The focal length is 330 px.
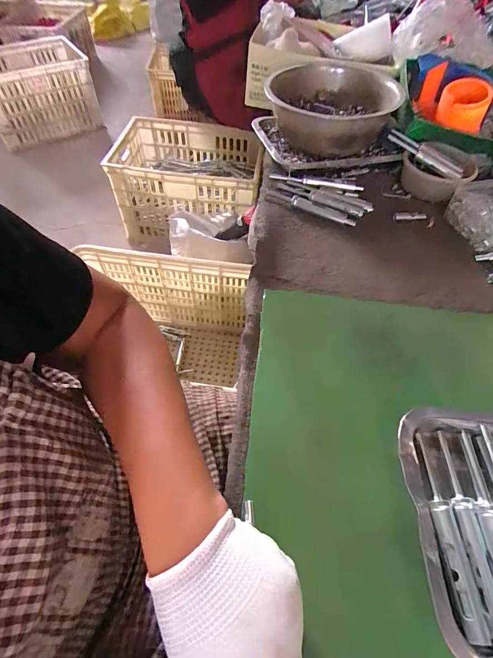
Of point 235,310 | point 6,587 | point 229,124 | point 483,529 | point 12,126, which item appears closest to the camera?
point 6,587

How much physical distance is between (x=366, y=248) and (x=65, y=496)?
44.8cm

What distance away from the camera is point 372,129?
52.6cm

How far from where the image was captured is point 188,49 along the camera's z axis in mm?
1167

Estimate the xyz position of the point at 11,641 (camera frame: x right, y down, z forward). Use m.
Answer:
(-0.128, 0.170, 0.182)

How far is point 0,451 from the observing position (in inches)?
7.65

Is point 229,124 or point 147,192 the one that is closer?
point 147,192

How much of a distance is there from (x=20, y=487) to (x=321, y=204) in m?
0.507

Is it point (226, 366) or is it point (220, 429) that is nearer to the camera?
point (220, 429)

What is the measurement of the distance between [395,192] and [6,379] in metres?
0.603

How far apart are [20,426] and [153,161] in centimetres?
131.4

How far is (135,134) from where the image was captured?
1.229 metres

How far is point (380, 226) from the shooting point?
0.509 meters

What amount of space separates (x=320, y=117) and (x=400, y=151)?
0.182m

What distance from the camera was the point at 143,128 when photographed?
4.085ft

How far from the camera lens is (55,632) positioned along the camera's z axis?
247 millimetres

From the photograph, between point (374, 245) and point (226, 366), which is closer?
point (374, 245)

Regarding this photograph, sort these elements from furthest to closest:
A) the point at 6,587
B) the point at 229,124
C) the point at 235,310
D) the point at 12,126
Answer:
the point at 12,126, the point at 229,124, the point at 235,310, the point at 6,587

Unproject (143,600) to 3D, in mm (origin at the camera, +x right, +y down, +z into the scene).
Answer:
(-107, 281, 346)

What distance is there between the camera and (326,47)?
659mm

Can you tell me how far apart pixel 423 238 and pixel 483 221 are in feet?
0.284

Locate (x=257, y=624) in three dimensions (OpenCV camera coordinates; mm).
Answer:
(6, 164, 185)

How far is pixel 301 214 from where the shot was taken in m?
0.521
